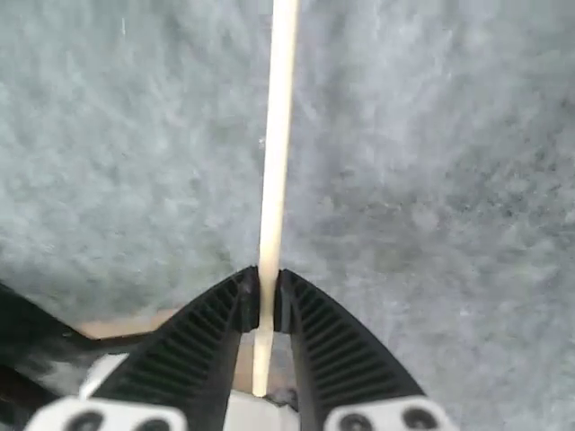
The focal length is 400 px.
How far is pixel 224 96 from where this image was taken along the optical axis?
13.3cm

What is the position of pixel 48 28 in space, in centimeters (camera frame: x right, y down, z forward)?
(-7.6, -5.8, 12.5)

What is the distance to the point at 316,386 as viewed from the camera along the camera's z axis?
0.087 m

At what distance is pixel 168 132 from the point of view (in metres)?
0.139

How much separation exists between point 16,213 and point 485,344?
205 mm

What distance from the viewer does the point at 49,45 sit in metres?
0.127

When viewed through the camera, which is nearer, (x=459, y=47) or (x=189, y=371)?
(x=189, y=371)

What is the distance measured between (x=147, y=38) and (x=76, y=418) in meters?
0.106

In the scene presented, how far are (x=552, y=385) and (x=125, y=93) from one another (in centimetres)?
22.3

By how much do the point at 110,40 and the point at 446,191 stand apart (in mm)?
122

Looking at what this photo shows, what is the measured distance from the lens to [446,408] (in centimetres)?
20.0

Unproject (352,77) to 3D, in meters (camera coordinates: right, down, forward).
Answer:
(0.018, -0.044, 0.129)

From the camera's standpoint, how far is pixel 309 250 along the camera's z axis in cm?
15.9

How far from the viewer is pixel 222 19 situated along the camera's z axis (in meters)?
0.122

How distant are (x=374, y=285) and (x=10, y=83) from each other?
0.490ft

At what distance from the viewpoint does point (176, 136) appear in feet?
0.458

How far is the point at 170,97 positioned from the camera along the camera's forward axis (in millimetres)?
133

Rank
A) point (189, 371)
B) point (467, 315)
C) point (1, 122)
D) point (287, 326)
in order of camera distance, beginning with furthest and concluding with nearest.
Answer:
point (467, 315)
point (1, 122)
point (287, 326)
point (189, 371)

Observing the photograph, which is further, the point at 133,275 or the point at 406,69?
the point at 133,275

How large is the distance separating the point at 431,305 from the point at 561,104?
88 mm

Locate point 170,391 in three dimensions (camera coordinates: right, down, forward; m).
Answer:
(-0.026, 0.036, 0.083)

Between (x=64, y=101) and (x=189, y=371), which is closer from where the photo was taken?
(x=189, y=371)

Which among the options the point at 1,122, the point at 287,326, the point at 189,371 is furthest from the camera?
the point at 1,122
